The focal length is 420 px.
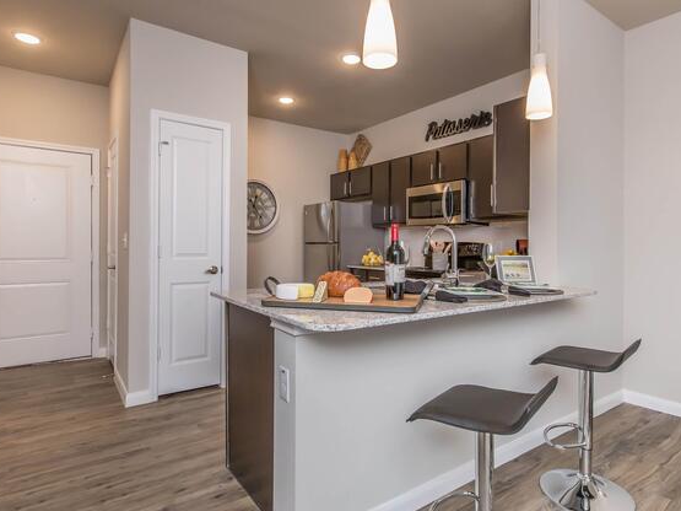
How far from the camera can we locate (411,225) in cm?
460

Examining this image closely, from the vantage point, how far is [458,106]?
4.50 meters

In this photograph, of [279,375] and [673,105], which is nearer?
[279,375]

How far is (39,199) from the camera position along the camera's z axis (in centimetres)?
387

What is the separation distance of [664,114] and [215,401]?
382cm

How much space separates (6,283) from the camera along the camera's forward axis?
3.73 m

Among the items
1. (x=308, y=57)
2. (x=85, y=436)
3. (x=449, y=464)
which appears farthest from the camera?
(x=308, y=57)

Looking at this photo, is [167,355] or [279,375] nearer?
[279,375]

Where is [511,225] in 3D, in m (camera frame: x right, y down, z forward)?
(1.66, -0.29, 4.14)

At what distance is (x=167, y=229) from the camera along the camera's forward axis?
3.08m

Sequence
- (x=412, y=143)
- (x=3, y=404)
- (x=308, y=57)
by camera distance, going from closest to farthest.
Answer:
(x=3, y=404)
(x=308, y=57)
(x=412, y=143)

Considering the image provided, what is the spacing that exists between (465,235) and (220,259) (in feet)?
8.63

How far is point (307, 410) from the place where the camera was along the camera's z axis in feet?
4.88

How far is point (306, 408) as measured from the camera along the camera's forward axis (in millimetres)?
1485

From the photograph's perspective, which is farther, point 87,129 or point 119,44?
point 87,129

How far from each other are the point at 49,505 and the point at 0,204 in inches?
122

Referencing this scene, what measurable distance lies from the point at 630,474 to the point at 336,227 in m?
3.50

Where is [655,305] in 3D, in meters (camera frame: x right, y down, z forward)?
(2.27, 0.36, 3.10)

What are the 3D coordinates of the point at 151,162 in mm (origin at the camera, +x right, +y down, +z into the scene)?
(-1386, -678, 2989)

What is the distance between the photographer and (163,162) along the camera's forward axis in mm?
3046

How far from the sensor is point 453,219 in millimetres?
4055

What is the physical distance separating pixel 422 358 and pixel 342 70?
294 cm

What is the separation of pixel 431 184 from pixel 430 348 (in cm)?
278
